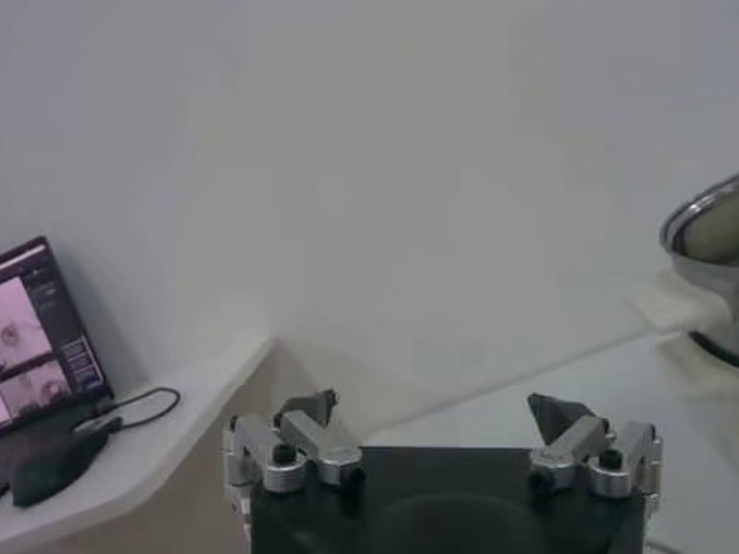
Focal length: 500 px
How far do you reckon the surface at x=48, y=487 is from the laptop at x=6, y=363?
About 37.6 cm apart.
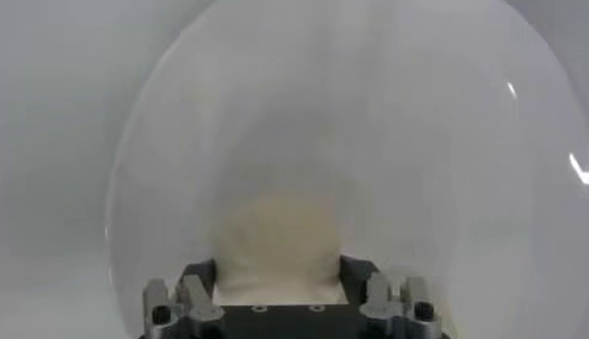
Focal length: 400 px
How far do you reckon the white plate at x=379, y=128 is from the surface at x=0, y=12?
About 22.7 cm apart.
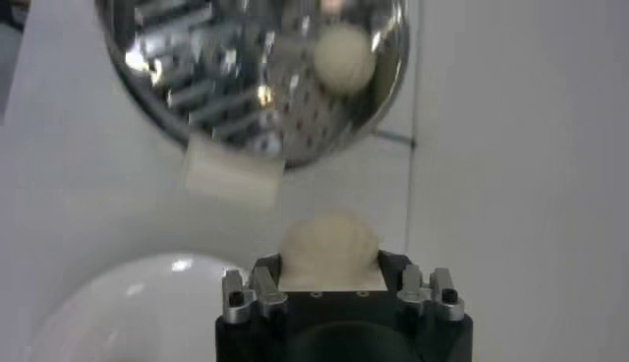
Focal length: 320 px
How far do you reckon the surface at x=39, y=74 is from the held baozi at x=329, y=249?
About 43.9 cm apart.
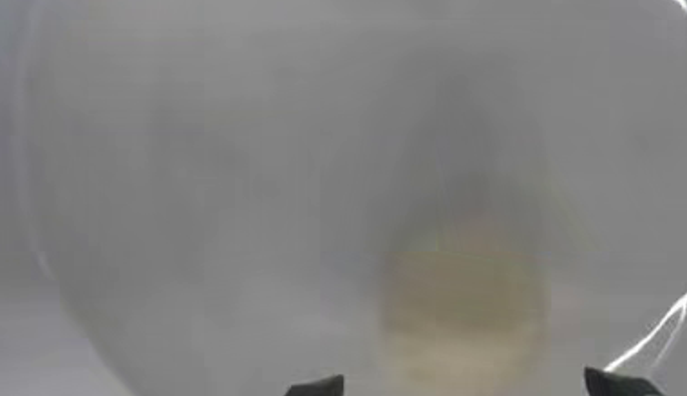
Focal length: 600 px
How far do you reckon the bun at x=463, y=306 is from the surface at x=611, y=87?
About 13.0 cm apart.
